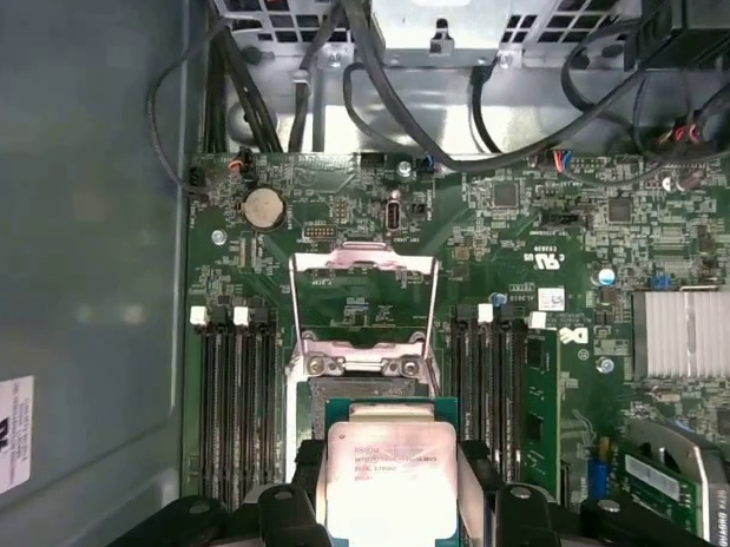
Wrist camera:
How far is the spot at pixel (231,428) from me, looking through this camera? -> Approximately 9.0 inches.
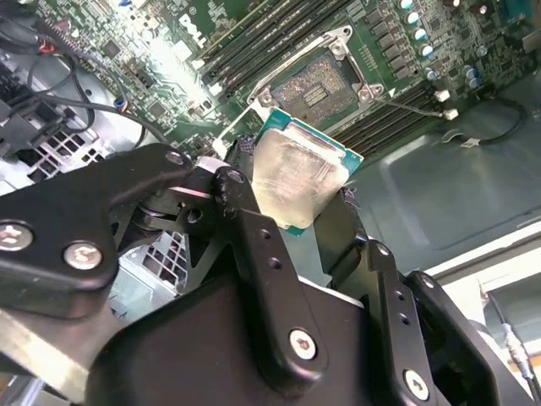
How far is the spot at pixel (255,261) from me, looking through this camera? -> Approximately 3.0 inches.
